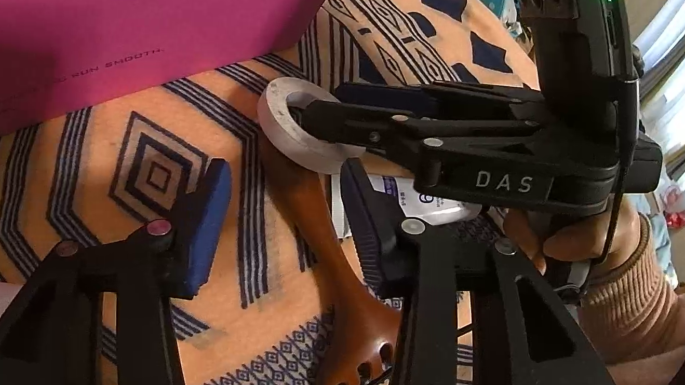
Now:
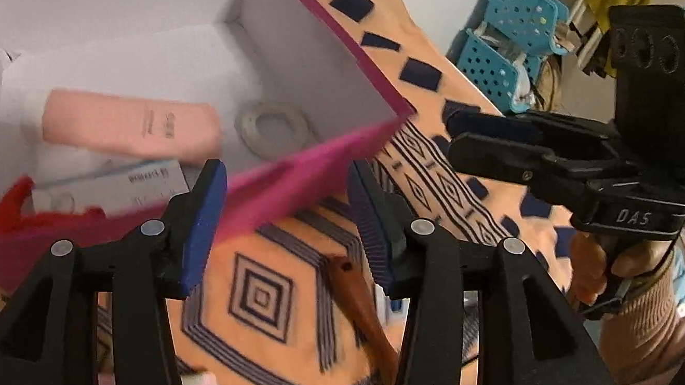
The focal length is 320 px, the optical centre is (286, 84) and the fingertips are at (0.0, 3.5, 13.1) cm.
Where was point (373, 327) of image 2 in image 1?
[328, 241]
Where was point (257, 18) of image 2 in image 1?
out of view
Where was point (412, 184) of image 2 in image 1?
[383, 54]
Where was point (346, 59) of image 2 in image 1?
out of view
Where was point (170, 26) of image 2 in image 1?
out of view
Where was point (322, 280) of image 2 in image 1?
[251, 160]
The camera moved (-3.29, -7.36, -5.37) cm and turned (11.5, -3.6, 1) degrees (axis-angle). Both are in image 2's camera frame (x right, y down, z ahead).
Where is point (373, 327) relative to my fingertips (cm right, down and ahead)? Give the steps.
Same point in image 1: (328, 241)
Lens distortion: too large to triangulate
Estimated depth ≈ 17.1 cm
Right of the camera ≈ 6.1 cm
Down from the camera ≈ 17.1 cm
Offset = (right, down, depth) - fingertips = (6.1, 17.1, 17.1) - (0.0, 3.5, 13.1) = (6.1, 13.6, 4.0) cm
If I closed now, would that point be between the fingertips? no
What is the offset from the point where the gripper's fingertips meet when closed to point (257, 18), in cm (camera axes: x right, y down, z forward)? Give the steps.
Same point in image 1: out of view, so can't triangulate
Estimated depth ≈ 34.3 cm
Right of the camera ≈ -3.2 cm
Down from the camera ≈ -7.2 cm
Offset = (right, down, depth) - fingertips = (-3.2, -7.2, 34.3) - (0.0, 3.5, 13.1) = (-3.2, -10.7, 21.2) cm
If I closed now, would that point be between the fingertips? no
